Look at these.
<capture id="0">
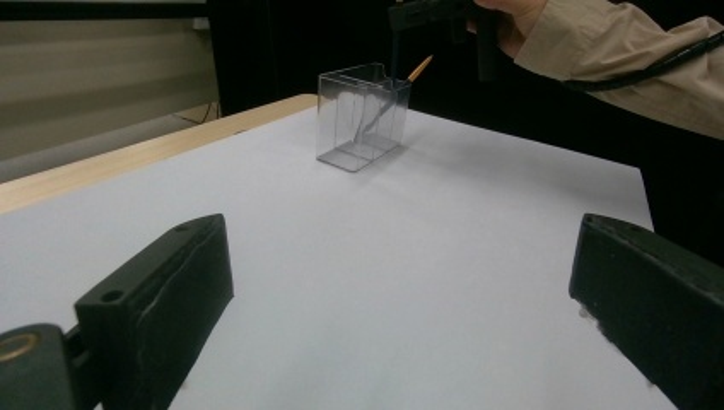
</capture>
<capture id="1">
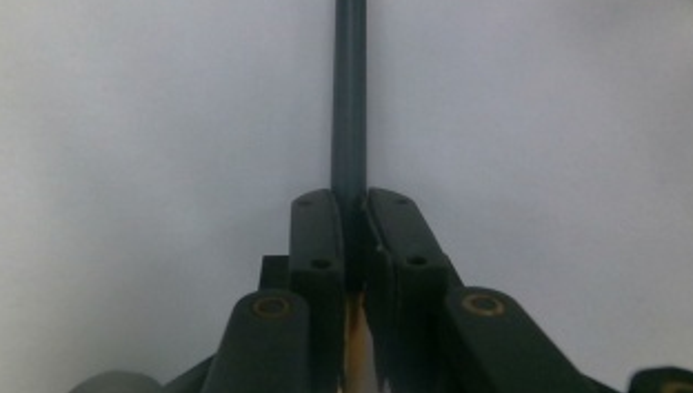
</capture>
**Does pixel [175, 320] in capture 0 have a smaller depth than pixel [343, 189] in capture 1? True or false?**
true

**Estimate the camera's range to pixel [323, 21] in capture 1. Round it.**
5 inches

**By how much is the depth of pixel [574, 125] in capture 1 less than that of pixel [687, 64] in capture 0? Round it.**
9 inches

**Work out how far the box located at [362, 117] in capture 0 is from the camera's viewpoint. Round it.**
16 inches

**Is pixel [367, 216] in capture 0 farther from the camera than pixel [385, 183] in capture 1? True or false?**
true

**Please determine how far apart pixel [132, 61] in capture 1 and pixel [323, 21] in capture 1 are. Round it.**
2 inches

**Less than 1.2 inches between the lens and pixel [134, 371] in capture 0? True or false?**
false

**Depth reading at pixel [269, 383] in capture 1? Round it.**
2 inches

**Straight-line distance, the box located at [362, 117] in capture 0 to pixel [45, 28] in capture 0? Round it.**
53 inches

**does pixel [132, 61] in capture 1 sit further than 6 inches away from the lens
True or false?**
false

